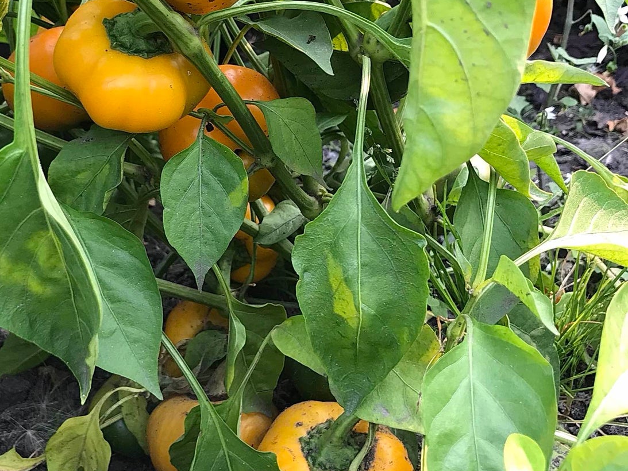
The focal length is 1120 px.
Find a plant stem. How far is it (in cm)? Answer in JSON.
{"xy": [200, 62], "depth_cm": 46.9}
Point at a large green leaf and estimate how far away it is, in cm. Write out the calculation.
Pixel: (359, 284)
Endpoints: (354, 410), (361, 89)
Apparent size = sqrt((361 - 354)^2 + (410 - 89)^2) = 321 px
Physical size ≈ 12.7 cm
Depth = focal length * physical size / apparent size = 1120 * 12.7 / 321 = 44.3 cm
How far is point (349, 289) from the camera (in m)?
0.44
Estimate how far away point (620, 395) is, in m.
0.38
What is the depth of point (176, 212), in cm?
47.2
